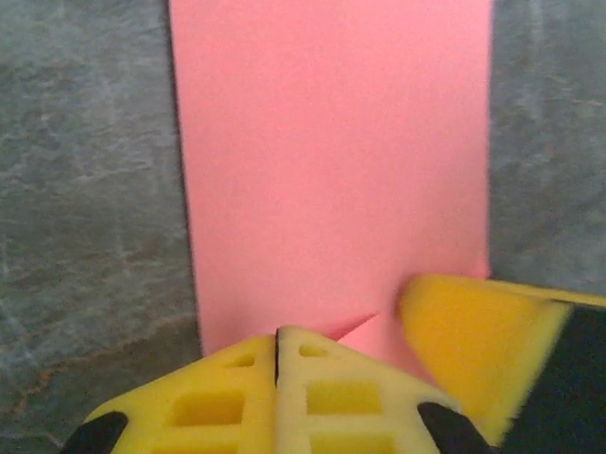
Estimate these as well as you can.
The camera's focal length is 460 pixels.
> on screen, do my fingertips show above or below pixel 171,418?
Above.
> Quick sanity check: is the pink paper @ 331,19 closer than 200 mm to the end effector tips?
Yes.
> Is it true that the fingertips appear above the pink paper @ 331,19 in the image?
No.
